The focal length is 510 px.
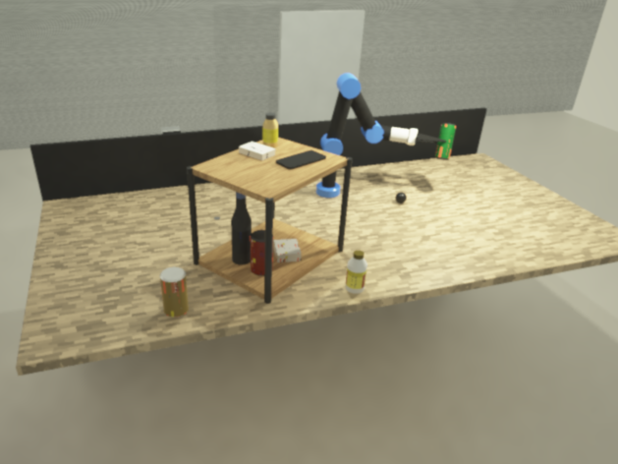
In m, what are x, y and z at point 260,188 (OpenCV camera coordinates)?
(-0.124, -0.112, 1.311)

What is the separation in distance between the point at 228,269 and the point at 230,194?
557 mm

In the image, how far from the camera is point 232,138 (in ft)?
6.83

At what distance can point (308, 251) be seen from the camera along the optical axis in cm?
162.6

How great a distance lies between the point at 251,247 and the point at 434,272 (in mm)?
568

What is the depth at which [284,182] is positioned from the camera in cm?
134.9

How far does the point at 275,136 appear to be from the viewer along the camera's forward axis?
1.55m

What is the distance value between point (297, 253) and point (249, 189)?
1.085ft

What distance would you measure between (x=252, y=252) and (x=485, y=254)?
77.1cm

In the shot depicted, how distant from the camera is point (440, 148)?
6.537ft

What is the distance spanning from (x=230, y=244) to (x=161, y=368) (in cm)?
94.9

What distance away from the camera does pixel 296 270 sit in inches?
60.07

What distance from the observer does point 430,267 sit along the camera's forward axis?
5.295 ft

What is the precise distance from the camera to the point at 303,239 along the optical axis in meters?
1.69

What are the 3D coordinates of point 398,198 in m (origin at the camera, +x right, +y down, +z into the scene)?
(0.336, -0.128, 1.974)

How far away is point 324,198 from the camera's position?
2007mm

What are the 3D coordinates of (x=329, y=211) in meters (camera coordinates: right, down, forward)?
(0.075, -0.074, 1.908)

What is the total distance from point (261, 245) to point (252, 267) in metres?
0.09
